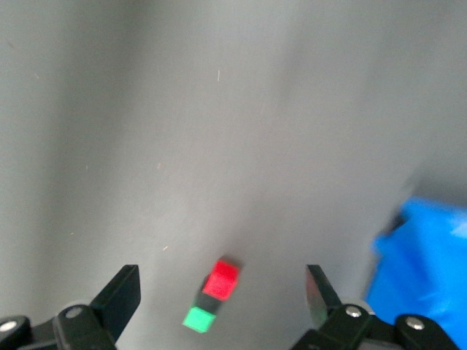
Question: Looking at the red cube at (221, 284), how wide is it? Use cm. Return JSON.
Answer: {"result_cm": 4}

